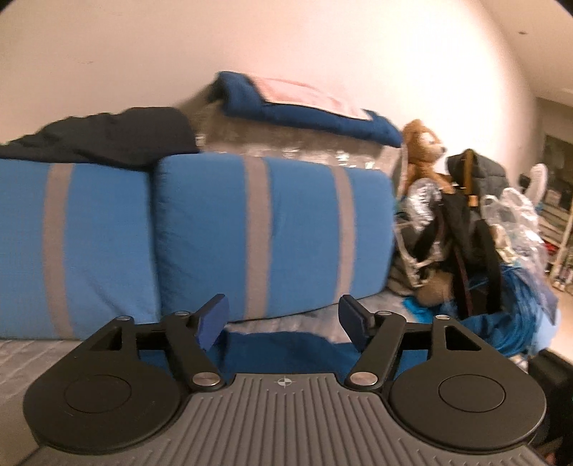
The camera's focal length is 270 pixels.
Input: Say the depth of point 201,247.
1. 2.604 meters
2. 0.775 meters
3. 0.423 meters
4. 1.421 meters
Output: 3. 0.423 meters
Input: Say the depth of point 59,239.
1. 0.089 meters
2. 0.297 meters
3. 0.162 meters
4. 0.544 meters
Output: 2. 0.297 meters
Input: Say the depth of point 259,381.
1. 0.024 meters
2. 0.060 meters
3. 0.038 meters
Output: 2. 0.060 meters
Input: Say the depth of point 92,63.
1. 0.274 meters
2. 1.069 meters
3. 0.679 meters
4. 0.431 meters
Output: 4. 0.431 meters
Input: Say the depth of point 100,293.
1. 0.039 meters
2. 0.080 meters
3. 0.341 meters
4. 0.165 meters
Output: 3. 0.341 meters
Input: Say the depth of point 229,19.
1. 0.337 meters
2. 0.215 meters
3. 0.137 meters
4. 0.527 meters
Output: 4. 0.527 meters
